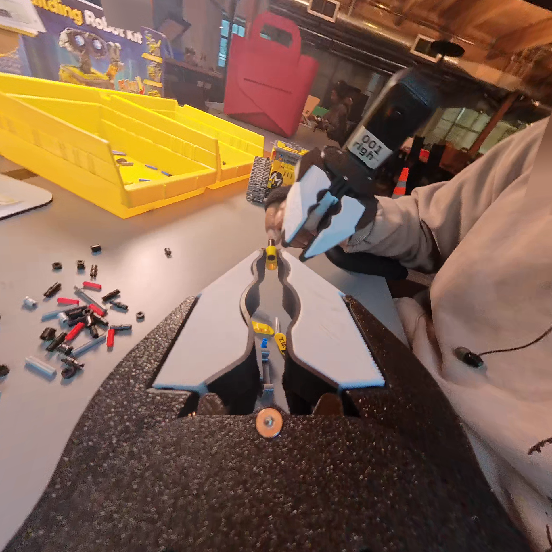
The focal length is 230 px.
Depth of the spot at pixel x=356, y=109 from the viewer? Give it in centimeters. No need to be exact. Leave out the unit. 422
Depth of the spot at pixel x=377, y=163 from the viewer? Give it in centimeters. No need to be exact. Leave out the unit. 25
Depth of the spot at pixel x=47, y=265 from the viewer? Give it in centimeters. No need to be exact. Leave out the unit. 24
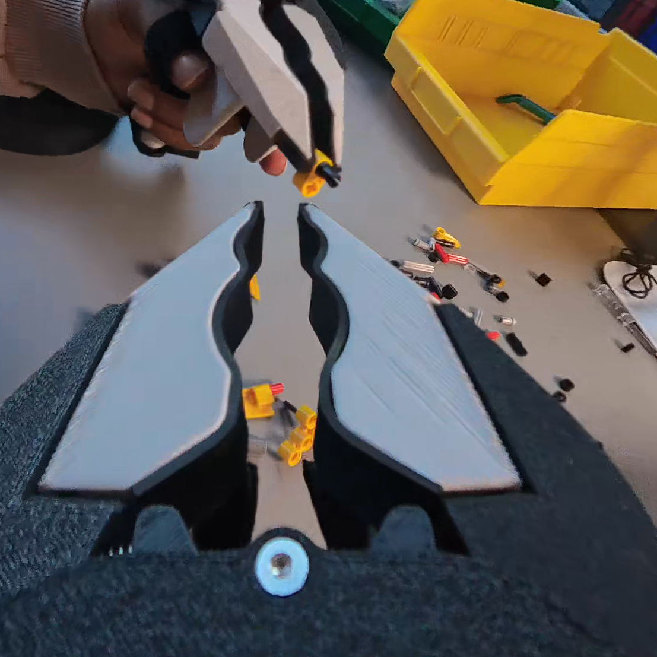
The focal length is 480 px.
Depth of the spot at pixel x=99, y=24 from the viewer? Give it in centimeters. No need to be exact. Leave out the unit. 21
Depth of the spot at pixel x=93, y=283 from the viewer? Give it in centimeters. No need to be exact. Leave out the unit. 23
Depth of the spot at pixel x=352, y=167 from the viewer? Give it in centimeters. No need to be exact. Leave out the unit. 37
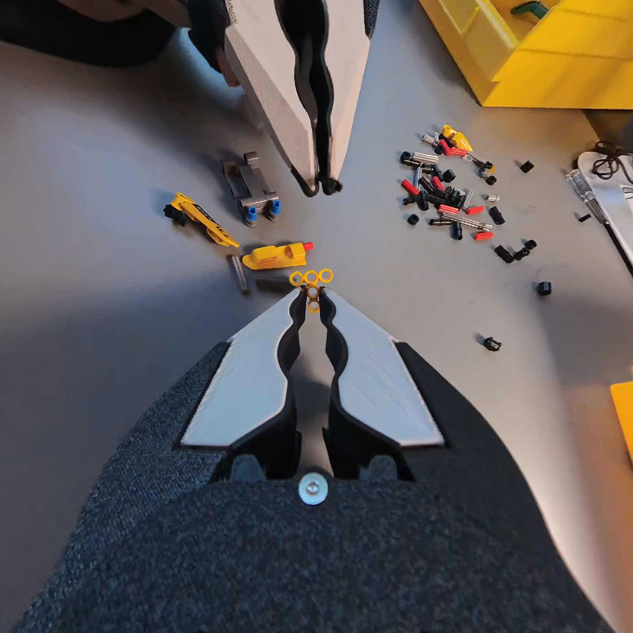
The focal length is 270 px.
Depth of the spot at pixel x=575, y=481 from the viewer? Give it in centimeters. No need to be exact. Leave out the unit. 16
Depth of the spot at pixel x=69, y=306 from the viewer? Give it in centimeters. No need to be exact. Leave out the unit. 14
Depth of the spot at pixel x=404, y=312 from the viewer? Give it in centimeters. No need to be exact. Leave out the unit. 18
